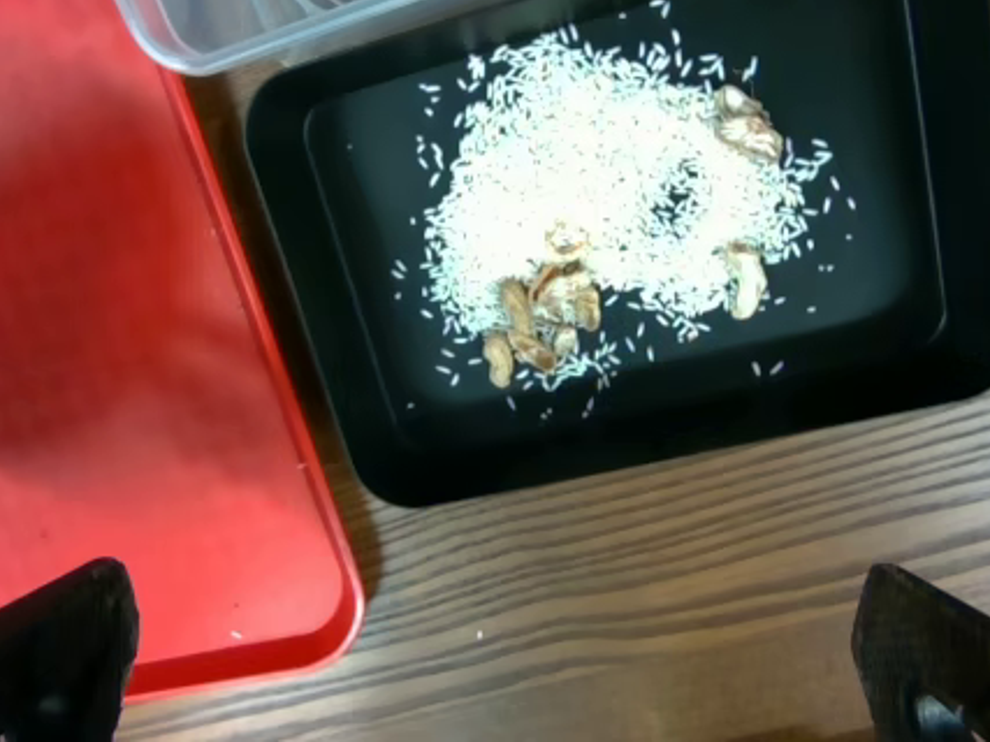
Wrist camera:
Q: Would moving the gripper 37 centimetres in its pointing direction leave it still before the black tray seen at (868,38)? Reply YES or NO.
A: NO.
Q: Which way must you shift to be aligned with the black tray seen at (868,38): left or right?
A: Right.
